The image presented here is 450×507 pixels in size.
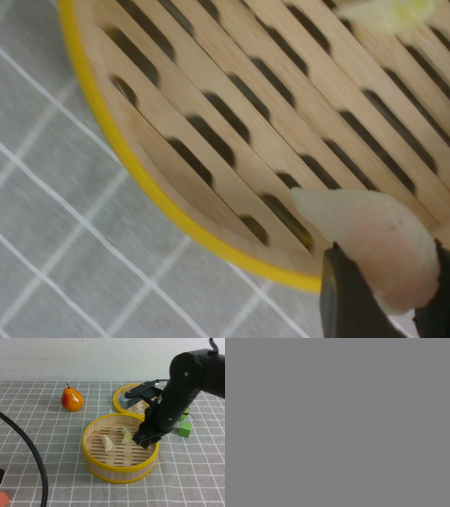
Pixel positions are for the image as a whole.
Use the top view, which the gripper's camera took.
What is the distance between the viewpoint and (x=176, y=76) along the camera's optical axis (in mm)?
203

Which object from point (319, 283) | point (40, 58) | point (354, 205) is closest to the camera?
point (354, 205)

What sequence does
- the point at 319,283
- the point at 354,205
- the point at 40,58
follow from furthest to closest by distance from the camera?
the point at 40,58 > the point at 319,283 > the point at 354,205

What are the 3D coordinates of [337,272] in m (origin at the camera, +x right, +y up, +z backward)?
(0.025, -0.023, -0.097)

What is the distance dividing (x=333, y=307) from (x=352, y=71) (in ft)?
0.463

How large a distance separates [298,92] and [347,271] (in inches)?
4.83

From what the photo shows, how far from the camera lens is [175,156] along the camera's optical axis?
203 millimetres

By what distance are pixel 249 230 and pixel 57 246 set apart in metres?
0.112

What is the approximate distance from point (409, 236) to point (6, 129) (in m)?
0.211

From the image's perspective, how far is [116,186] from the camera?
0.771 ft

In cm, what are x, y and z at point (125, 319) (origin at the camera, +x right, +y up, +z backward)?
(-5.6, -8.5, -24.1)

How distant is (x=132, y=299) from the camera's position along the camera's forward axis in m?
0.240

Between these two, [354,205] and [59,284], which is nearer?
[354,205]

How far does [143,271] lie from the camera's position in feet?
0.783

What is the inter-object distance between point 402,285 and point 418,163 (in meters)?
0.114

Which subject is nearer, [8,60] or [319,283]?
[319,283]

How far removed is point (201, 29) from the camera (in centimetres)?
20.2

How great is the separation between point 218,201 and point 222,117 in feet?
0.133

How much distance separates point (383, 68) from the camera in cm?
20.5

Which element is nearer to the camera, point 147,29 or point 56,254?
point 147,29

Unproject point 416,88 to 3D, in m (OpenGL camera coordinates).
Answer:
(0.090, 0.038, -0.204)

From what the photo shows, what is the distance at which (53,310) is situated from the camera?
242mm

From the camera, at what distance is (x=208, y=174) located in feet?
0.676
